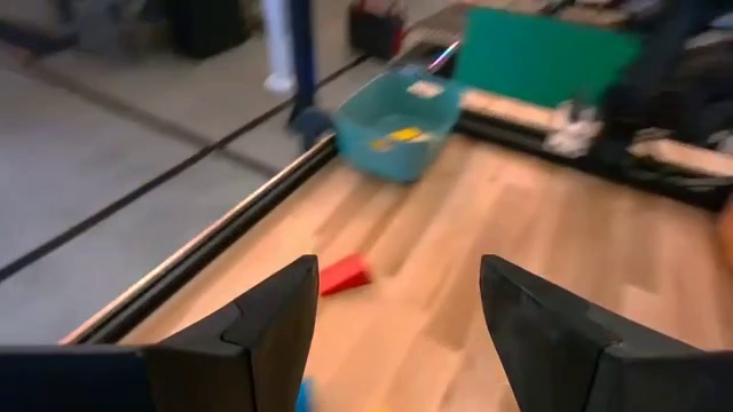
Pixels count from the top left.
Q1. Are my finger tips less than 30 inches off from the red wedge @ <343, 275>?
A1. yep

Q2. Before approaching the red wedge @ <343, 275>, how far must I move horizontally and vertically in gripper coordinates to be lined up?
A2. left 1.5 inches, then down 5.6 inches

